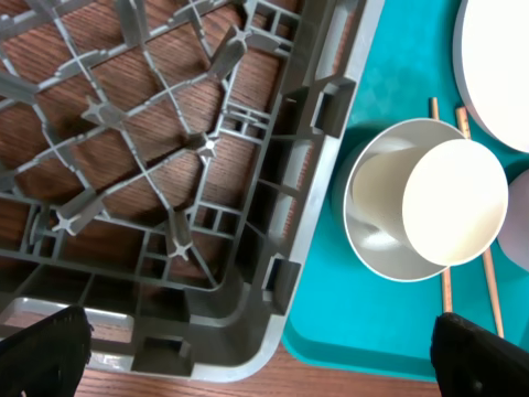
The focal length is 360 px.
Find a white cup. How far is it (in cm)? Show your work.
Pixel: (429, 191)
Edge pixels: (421, 147), (444, 265)
Size in pixels = √((444 - 421)² + (265 - 147)²) = 120 px
True size ≈ 7.4 cm
Depth = focal length · true size / size in pixels = 360 · 7.4 / 120 = 22.2 cm
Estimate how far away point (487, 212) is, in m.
0.221
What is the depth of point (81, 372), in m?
0.092
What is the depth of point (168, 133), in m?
0.248
